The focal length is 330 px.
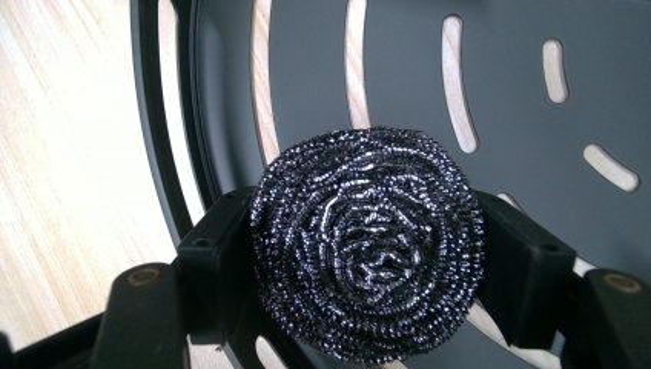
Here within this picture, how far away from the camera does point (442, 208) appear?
6.3 centimetres

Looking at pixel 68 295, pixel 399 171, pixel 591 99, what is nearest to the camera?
pixel 399 171

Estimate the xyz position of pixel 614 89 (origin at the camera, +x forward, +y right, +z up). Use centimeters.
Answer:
(13.3, 11.7, 3.8)

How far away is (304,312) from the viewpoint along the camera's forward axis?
0.219 feet

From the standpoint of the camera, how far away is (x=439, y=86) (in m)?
0.139

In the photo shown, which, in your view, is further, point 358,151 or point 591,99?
point 591,99

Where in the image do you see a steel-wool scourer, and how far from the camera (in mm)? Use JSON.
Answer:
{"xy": [369, 249], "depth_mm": 62}

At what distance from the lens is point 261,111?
144 millimetres

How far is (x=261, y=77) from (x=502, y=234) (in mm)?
112

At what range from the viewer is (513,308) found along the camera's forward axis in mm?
69

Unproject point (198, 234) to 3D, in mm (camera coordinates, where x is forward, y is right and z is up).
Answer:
(69, -26, -10)

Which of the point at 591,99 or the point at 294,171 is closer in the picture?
the point at 294,171

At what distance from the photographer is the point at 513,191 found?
138mm

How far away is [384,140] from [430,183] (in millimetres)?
13

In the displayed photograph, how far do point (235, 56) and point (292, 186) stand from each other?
0.099 m

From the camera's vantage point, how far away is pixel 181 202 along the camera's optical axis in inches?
3.79

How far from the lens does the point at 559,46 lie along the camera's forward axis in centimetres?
13.5

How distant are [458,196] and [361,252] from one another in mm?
22
